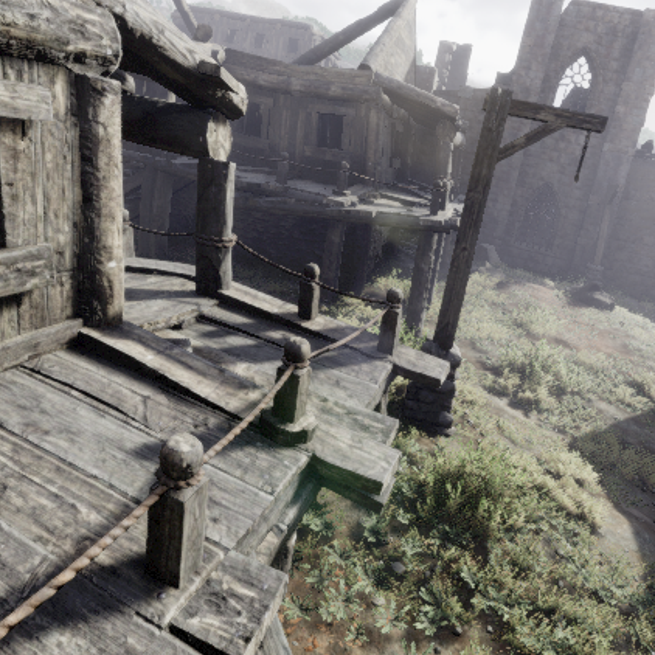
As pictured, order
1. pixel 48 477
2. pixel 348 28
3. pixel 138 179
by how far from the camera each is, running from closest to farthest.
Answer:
pixel 48 477 → pixel 138 179 → pixel 348 28

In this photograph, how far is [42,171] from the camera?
3804 millimetres

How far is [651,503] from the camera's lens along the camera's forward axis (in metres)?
7.30

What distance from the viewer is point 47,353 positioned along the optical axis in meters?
4.36

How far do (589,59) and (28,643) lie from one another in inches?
1000

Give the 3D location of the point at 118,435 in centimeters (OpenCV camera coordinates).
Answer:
(-140, 70, 367)

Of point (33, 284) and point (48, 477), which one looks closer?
point (48, 477)

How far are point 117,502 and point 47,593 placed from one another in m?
1.16

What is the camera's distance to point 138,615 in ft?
8.34

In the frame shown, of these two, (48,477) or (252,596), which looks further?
(48,477)

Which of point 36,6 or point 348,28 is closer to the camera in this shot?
point 36,6

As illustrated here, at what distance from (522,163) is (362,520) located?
20780mm

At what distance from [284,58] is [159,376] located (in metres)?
33.6

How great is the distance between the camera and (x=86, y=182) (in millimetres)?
4114

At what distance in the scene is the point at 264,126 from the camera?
45.0 ft

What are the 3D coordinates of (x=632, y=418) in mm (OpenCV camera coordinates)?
(6220, 1812, 9735)

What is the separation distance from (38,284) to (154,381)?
3.74ft

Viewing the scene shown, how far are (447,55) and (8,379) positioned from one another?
31.1 m

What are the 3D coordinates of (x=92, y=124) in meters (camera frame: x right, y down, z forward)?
(-1.81, -1.60, 3.94)

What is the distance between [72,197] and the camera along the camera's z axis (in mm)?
4086

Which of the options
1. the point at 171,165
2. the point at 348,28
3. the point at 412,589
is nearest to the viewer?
the point at 412,589

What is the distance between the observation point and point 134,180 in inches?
503

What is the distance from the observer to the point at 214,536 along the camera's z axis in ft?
9.97
